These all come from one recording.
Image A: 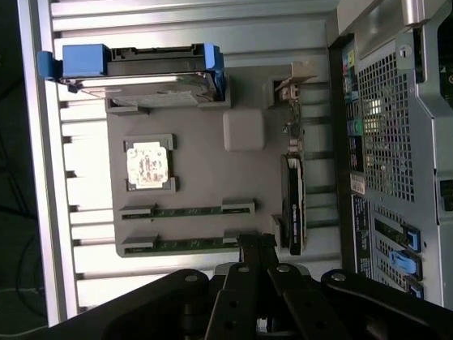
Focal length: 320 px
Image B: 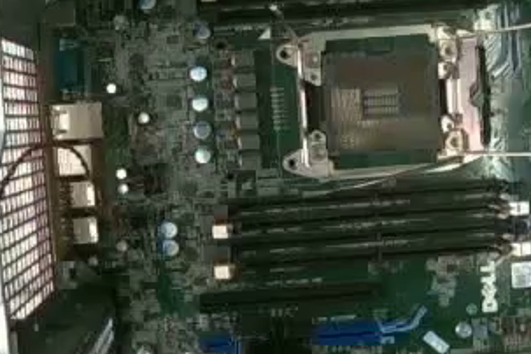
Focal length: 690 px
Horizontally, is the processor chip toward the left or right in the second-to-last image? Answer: left
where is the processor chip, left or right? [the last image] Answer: right
